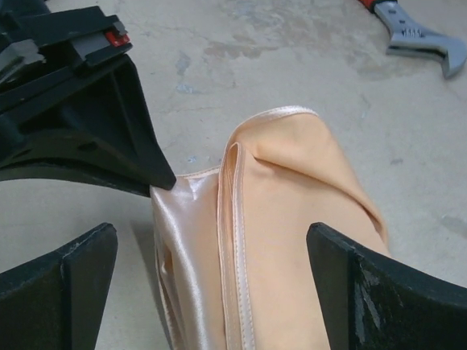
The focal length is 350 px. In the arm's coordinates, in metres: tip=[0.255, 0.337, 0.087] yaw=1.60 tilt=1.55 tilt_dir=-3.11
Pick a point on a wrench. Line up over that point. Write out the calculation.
Wrench: pixel (415, 42)
Spot straight below the gripper: (220, 291)
Offset right in the picture ~ 0.189 m
Offset up in the picture ~ 0.232 m
Picture right, in the arm's axes = (cos(yaw), sin(yaw)) = (cos(1.60), sin(1.60)) = (-0.029, 1.000)
Picture up, in the arm's axes = (-sin(yaw), cos(yaw)) = (-1.000, -0.029)
Move = offset right * picture right + offset up * picture up = 0.189 * (-0.029, 1.000) + 0.232 * (-1.000, -0.029) = (-0.237, 0.182) m
Goal = tip + move = (0.255, 0.337) + (-0.237, 0.182) = (0.018, 0.519) m
Length of the move = sqrt((-0.237)**2 + 0.182**2) = 0.299 m
Lined up to begin with (within 0.02 m)? 0.299 >= 0.02, so no
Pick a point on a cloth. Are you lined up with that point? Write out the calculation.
Cloth: pixel (235, 215)
Spot straight below the gripper: (220, 291)
Offset right in the picture ~ 0.011 m
Offset up in the picture ~ 0.049 m
Picture right, in the arm's axes = (cos(yaw), sin(yaw)) = (cos(1.60), sin(1.60)) = (-0.029, 1.000)
Picture up, in the arm's axes = (-sin(yaw), cos(yaw)) = (-1.000, -0.029)
Move = offset right * picture right + offset up * picture up = 0.011 * (-0.029, 1.000) + 0.049 * (-1.000, -0.029) = (-0.049, 0.010) m
Goal = tip + move = (0.255, 0.337) + (-0.049, 0.010) = (0.206, 0.347) m
Length of the move = sqrt((-0.049)**2 + 0.010**2) = 0.050 m
Lined up (within 0.02 m)? 0.050 >= 0.02, so no
